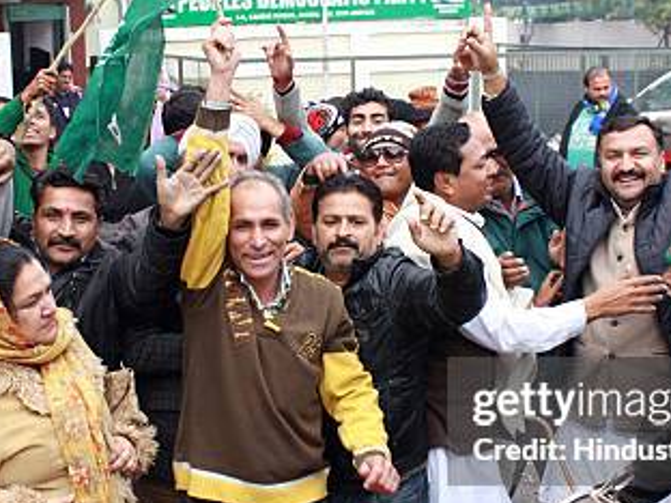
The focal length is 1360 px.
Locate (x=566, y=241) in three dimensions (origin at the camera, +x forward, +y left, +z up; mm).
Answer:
(4999, -850, 35)

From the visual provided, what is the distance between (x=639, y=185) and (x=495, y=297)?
78 cm

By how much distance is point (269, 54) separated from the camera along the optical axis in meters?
5.86

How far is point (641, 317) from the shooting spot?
4719mm

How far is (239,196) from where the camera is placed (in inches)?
159

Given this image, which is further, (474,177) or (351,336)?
(474,177)

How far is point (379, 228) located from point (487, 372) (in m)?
0.60

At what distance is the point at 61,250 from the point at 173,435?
72 cm

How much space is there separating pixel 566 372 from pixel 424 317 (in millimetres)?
951

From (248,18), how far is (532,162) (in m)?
17.9

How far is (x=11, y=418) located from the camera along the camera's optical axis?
144 inches

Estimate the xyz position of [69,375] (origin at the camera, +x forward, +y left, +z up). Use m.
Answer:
(3.81, 0.75, -0.35)

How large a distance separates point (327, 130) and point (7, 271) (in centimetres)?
462

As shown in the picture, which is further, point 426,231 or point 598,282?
point 598,282

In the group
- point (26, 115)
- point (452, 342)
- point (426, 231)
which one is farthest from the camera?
point (26, 115)

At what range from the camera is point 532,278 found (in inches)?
243

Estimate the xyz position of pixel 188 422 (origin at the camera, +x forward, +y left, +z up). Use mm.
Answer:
(4114, 448, -520)

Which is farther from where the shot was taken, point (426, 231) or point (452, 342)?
point (452, 342)

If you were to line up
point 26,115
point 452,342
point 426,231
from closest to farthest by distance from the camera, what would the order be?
1. point 426,231
2. point 452,342
3. point 26,115

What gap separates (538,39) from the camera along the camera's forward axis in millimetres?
27995

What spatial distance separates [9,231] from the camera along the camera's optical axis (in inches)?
191

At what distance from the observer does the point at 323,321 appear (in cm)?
407

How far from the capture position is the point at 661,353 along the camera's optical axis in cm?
470
